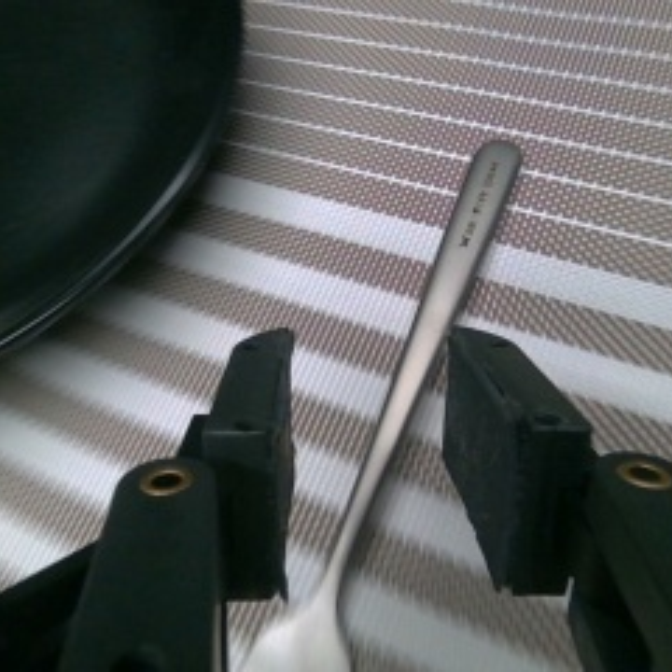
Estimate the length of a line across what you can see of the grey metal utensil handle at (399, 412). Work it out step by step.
True size ≈ 12.7 cm
Edge pixels: (330, 593), (503, 143)
Apparent size = √((503 − 330)² + (593 − 143)²) = 482 px
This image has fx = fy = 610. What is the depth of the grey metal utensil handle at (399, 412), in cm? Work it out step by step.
Distance = focal length × true size ÷ apparent size = 610 × 12.7 ÷ 482 = 16.1 cm
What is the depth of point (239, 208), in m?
0.183
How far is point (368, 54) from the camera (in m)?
0.201
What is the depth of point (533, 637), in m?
0.122
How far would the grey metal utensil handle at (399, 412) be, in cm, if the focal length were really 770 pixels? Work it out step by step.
Distance = focal length × true size ÷ apparent size = 770 × 12.7 ÷ 482 = 20.3 cm
